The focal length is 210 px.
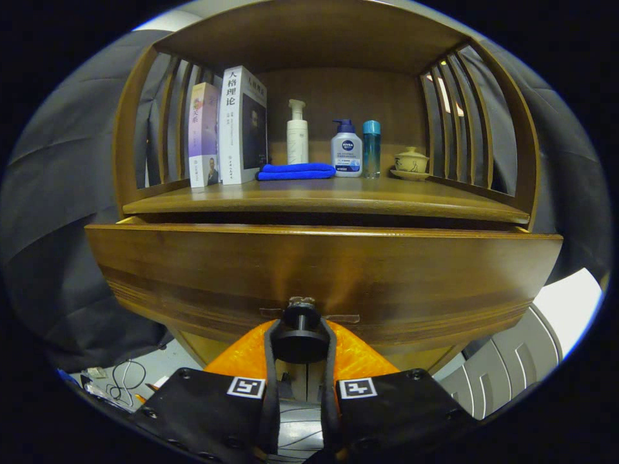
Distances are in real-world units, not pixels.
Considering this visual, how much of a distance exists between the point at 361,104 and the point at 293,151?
9.54 inches

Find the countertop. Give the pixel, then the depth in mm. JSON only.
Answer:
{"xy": [404, 201], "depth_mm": 168}

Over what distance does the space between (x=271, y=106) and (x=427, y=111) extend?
1.282 ft

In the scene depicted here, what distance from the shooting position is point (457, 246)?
0.115 metres

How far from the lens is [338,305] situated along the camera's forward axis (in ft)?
0.450

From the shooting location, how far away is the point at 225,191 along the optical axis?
0.245 metres

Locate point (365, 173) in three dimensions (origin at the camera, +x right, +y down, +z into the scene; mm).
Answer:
(113, -137, 406)

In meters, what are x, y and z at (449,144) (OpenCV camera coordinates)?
(0.293, -0.214, 0.333)

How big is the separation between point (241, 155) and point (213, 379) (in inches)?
13.31

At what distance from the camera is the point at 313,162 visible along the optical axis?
48.6cm

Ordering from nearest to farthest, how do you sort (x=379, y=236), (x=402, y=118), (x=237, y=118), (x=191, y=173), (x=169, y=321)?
(x=379, y=236)
(x=169, y=321)
(x=237, y=118)
(x=191, y=173)
(x=402, y=118)

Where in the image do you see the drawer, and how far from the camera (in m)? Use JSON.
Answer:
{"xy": [324, 270], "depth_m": 0.129}

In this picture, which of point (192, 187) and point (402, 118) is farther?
point (402, 118)

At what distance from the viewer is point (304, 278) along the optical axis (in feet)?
0.437

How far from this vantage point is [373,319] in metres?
0.138

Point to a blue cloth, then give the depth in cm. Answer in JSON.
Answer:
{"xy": [296, 171], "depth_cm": 34.7}

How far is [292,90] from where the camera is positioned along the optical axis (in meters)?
0.417

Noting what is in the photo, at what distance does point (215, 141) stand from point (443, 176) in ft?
1.533

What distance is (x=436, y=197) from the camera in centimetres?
19.7

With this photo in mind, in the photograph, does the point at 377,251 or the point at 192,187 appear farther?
the point at 192,187

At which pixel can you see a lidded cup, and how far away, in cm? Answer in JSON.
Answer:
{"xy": [411, 161], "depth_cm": 36.9}
